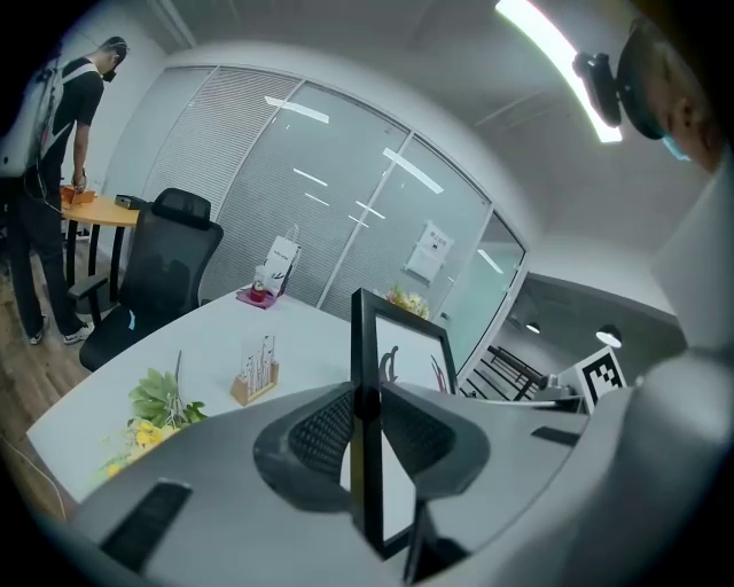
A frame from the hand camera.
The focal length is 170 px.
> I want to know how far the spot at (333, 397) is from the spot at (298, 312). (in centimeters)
77.9 centimeters
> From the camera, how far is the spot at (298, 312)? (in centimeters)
80.2 centimeters
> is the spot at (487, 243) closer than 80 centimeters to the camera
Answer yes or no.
no
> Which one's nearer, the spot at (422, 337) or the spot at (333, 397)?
the spot at (333, 397)
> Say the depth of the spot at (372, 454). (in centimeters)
9.0 centimeters
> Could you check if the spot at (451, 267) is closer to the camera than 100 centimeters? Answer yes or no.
no
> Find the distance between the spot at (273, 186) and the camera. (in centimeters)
114.6 centimeters
